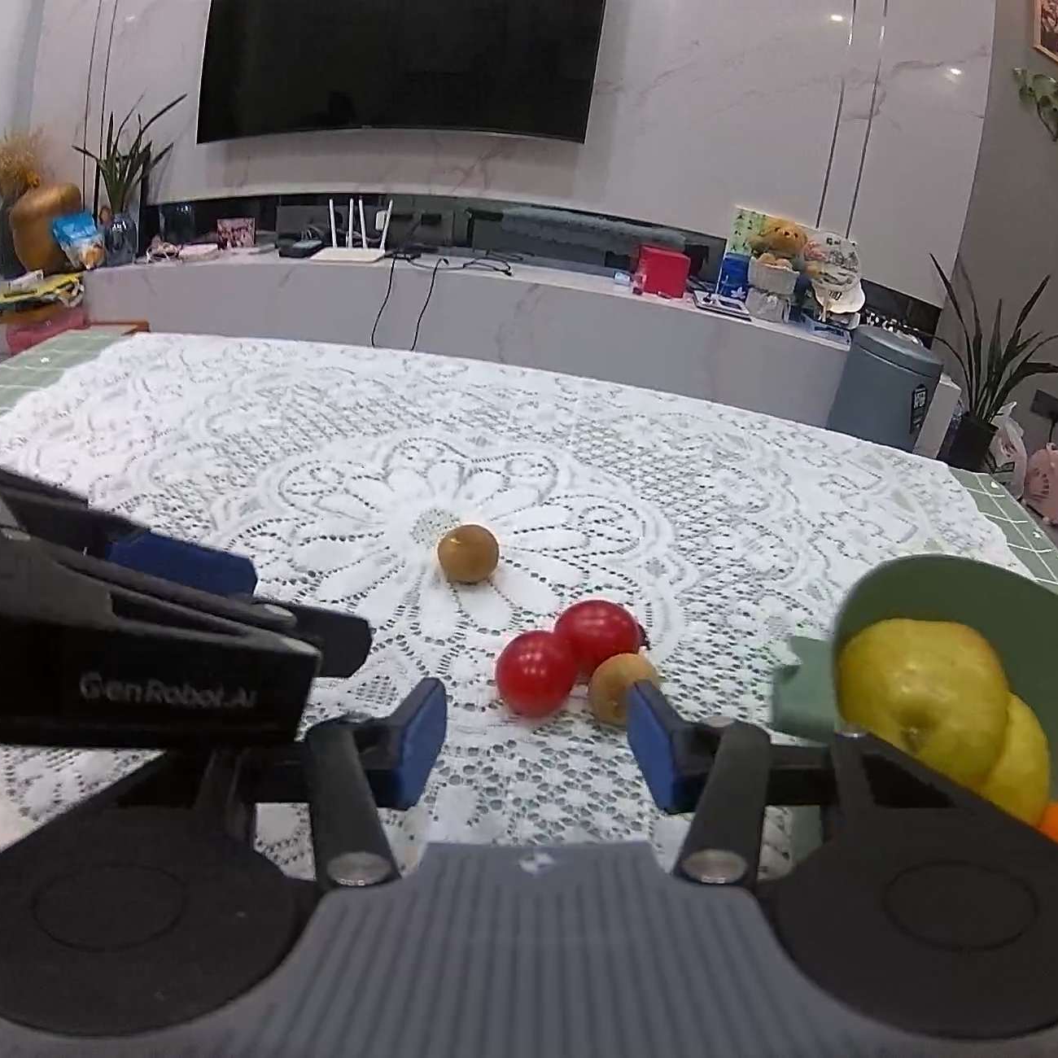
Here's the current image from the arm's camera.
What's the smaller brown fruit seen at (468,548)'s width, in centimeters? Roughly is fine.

3

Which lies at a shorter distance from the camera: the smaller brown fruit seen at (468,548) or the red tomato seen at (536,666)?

red tomato

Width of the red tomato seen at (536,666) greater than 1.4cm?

yes

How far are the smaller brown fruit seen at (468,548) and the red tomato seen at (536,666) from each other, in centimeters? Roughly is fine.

8

